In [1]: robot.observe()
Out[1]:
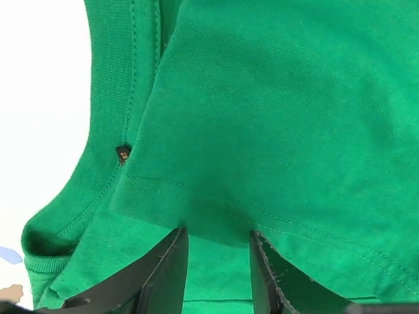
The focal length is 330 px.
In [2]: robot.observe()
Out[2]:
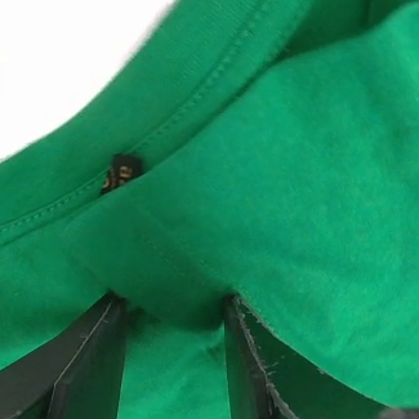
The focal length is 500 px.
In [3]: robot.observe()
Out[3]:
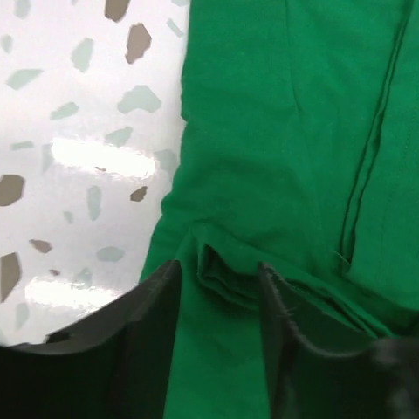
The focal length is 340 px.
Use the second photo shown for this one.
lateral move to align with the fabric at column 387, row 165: 6 centimetres to the right
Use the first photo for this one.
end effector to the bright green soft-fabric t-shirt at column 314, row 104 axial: 3 centimetres
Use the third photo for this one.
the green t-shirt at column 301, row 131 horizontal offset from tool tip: 4 centimetres to the right
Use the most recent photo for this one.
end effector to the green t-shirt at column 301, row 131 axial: 7 centimetres
